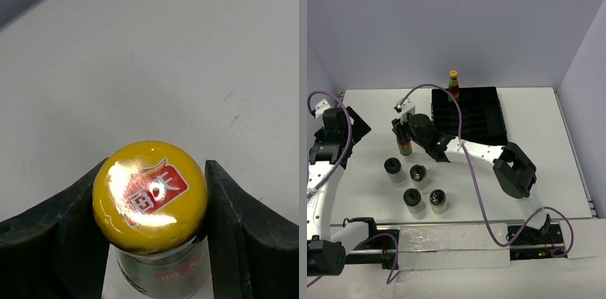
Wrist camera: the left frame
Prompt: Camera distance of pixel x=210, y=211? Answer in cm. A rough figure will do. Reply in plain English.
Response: The picture puts pixel x=210, y=211 at a depth of 11 centimetres.

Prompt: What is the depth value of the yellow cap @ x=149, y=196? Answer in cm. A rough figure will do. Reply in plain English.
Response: The range from the camera to the yellow cap @ x=149, y=196 is 10 centimetres.

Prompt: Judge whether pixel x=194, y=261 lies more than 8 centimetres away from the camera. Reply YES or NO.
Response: YES.

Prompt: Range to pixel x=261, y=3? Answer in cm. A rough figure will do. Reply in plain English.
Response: Pixel x=261, y=3 sits 40 centimetres from the camera.

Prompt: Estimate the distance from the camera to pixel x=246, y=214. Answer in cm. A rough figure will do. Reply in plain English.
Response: The estimated depth of pixel x=246, y=214 from the camera is 9 centimetres.

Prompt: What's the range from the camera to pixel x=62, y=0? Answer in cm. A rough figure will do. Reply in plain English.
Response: Pixel x=62, y=0 appears at a camera distance of 45 centimetres.

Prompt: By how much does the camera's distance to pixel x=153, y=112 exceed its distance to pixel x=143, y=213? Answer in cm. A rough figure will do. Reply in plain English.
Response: The camera's distance to pixel x=153, y=112 is greater than its distance to pixel x=143, y=213 by 26 centimetres.

